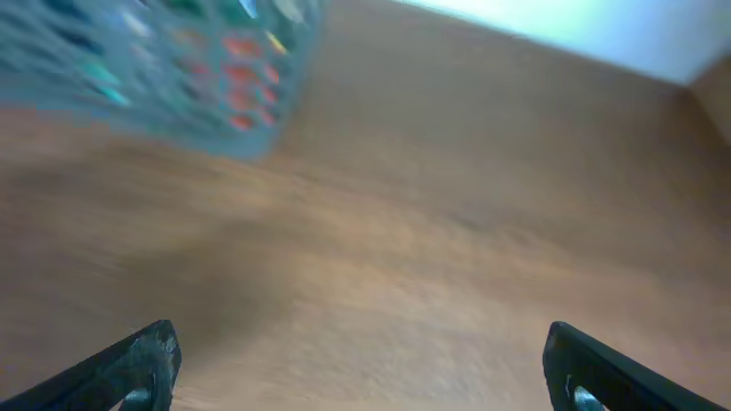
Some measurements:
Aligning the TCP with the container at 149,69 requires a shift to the left.
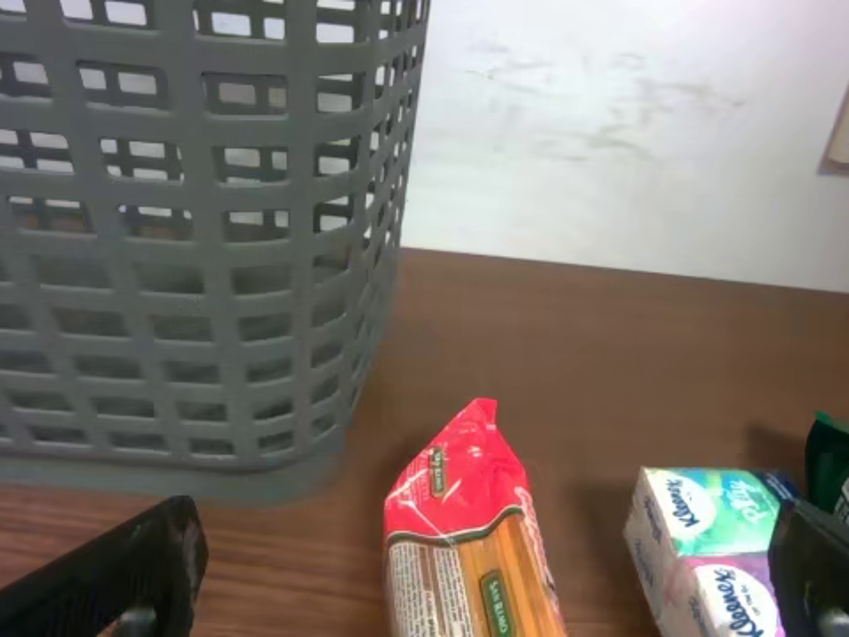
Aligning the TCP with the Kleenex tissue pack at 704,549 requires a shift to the right.
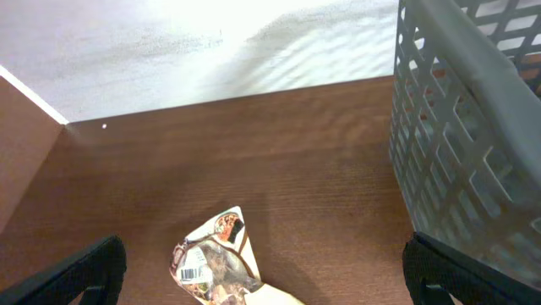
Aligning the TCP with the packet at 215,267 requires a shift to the left.
